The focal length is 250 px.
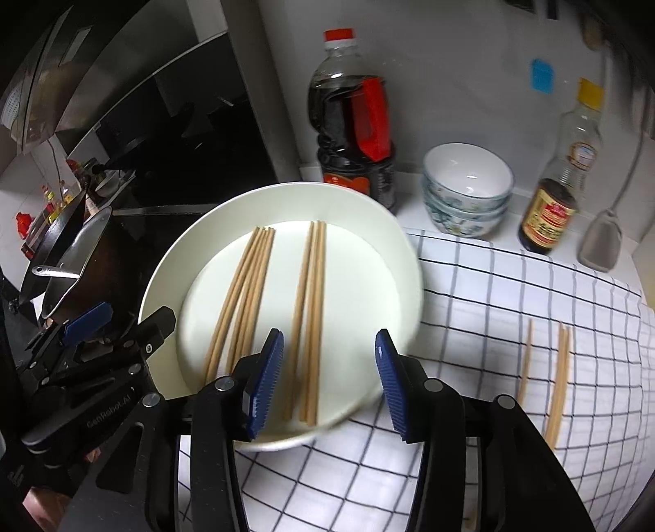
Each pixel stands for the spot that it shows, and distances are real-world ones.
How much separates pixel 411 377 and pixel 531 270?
281 mm

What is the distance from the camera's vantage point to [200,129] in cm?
29.6

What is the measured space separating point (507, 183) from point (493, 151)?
0.097 m

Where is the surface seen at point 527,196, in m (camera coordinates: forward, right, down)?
(0.290, 0.311, -0.130)

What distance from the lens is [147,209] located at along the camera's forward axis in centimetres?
52.6

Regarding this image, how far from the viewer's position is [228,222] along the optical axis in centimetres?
31.2

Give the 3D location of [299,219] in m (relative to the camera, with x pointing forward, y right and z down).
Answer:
(0.327, -0.039, -0.079)

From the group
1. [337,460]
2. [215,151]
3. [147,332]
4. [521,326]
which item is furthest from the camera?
[215,151]

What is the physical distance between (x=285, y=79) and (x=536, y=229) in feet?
1.346

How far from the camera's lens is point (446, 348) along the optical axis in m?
0.231

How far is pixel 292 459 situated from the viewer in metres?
0.191

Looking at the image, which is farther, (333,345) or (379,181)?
(379,181)

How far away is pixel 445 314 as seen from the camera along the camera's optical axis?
0.827 feet

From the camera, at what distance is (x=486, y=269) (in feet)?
0.852

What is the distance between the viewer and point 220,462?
4.6 cm

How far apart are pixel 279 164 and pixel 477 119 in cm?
29.5

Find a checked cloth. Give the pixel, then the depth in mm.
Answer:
(511, 310), 237 mm

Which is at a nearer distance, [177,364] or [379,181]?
[177,364]

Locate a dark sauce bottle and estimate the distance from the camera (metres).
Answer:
(351, 122), 0.232 metres

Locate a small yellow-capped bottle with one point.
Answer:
[561, 184]
